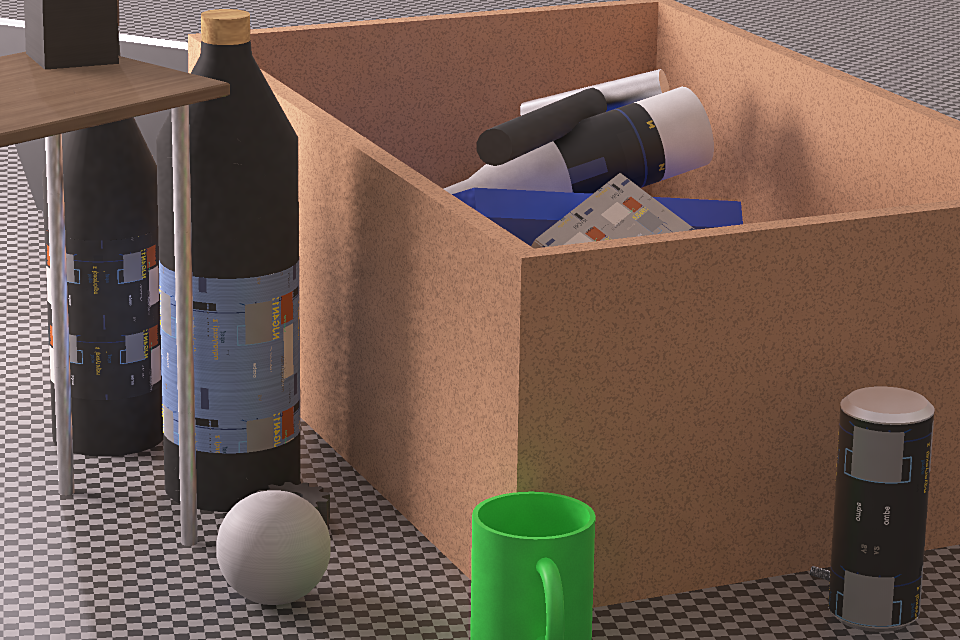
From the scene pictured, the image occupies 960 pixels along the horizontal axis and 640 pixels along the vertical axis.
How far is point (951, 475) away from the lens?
1.666 meters

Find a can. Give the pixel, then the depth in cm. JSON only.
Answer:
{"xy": [880, 508], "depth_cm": 153.3}

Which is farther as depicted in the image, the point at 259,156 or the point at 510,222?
the point at 510,222

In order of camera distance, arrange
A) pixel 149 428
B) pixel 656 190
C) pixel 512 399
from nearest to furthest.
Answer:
pixel 512 399, pixel 149 428, pixel 656 190

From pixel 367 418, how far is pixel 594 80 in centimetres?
49.8

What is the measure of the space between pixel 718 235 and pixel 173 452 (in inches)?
15.65

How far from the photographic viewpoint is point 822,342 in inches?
62.86

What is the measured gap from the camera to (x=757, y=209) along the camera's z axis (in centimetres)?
204.4

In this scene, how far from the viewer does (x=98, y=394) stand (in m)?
1.790

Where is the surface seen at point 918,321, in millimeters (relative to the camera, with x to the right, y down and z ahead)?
(262, 1, 1620)

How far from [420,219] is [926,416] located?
0.326m

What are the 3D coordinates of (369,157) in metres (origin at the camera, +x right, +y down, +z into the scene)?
(-0.069, -0.102, 1.697)

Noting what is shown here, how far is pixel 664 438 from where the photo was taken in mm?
1572

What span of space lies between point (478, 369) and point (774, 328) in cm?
17.4

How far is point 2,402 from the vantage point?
1.899 meters

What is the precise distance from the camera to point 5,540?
1669 mm

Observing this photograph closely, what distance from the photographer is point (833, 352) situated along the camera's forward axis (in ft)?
5.256

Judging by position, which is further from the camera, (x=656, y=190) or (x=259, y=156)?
(x=656, y=190)
